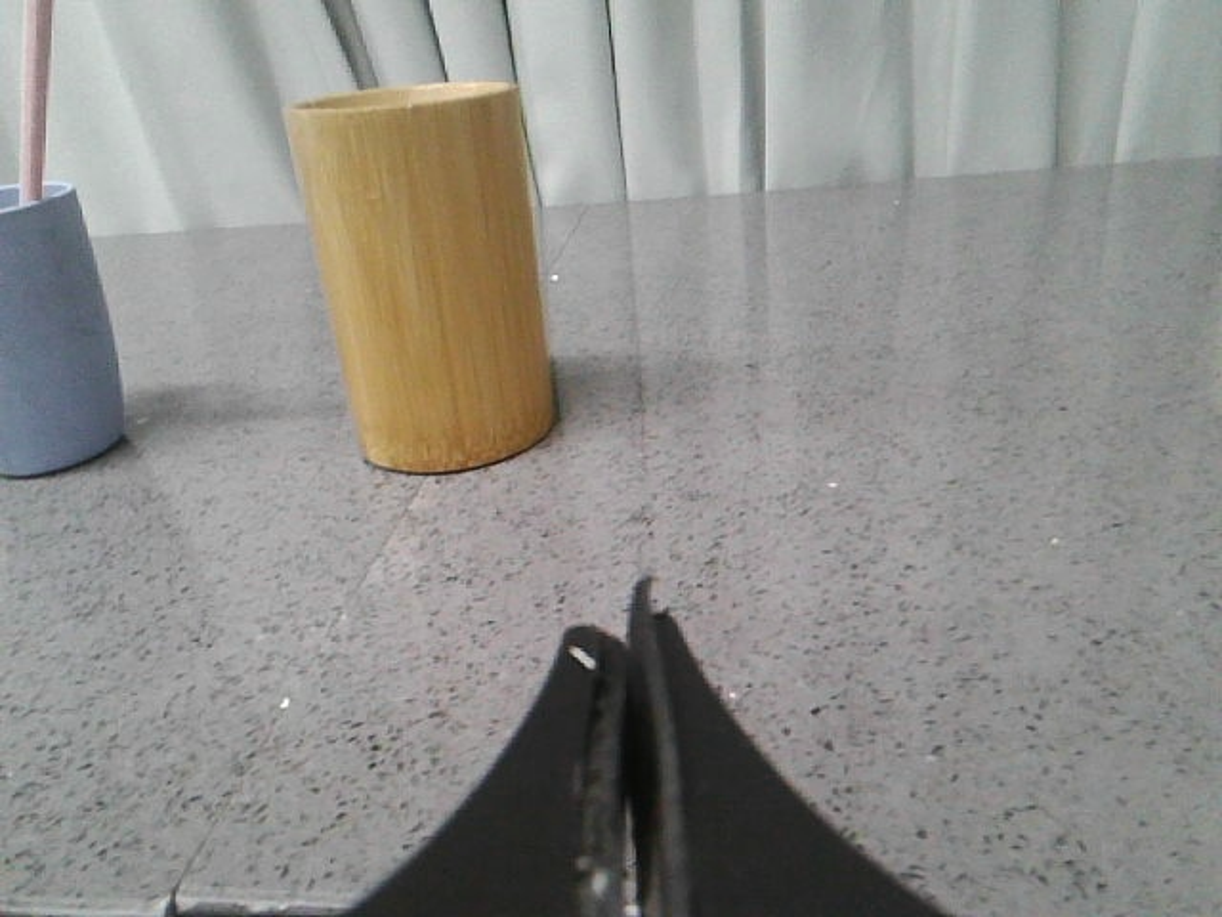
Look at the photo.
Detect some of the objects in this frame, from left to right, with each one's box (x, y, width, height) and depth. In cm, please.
blue cup: [0, 183, 124, 295], 37.6 cm
pink straw: [19, 0, 34, 203], 33.7 cm
wooden cup: [286, 82, 270, 390], 31.3 cm

